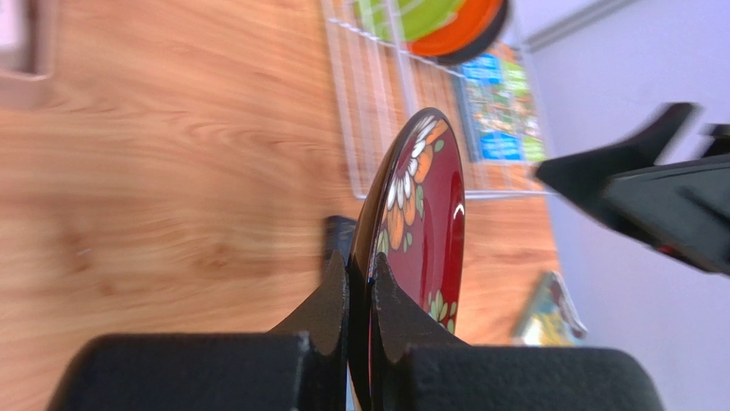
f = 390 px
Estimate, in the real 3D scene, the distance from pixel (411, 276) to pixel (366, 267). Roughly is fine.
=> Measured in 3D, the distance from pixel (411, 276) to pixel (366, 267) is 3 inches.
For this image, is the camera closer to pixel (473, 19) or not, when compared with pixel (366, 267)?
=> Nope.
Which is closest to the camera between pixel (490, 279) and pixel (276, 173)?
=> Of pixel (490, 279) and pixel (276, 173), the camera is closer to pixel (276, 173).
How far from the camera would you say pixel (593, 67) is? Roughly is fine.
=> Pixel (593, 67) appears at a camera distance of 31 inches.
